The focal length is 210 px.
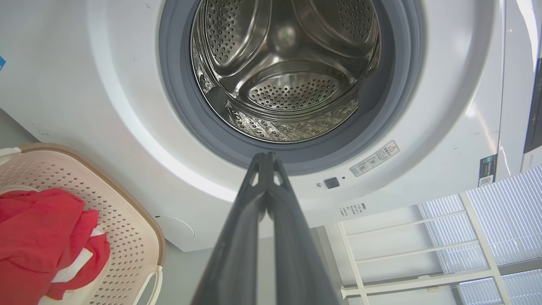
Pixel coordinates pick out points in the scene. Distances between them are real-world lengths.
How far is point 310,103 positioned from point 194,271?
0.652 metres

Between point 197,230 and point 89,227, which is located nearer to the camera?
point 89,227

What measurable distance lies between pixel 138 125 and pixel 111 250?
0.280 meters

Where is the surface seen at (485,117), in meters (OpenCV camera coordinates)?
(0.293, -0.040, 0.269)

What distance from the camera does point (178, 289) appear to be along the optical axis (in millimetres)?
549

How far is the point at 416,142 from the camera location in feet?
1.036

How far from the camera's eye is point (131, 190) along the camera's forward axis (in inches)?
16.88

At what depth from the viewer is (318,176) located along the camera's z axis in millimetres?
383

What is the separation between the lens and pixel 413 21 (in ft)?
0.750

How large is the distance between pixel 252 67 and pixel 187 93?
41.5cm

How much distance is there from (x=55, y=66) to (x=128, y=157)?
0.564ft

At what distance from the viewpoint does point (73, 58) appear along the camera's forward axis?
0.899 ft

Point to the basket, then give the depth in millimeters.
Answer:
(131,237), 409 millimeters

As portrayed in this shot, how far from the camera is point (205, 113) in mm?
375

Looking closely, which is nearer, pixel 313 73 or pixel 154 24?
pixel 154 24

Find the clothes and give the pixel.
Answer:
[38,241]

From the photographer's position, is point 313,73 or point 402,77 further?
point 313,73

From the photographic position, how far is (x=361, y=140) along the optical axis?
0.328 meters

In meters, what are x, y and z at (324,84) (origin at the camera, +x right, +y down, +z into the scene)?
(0.179, -0.208, 0.687)
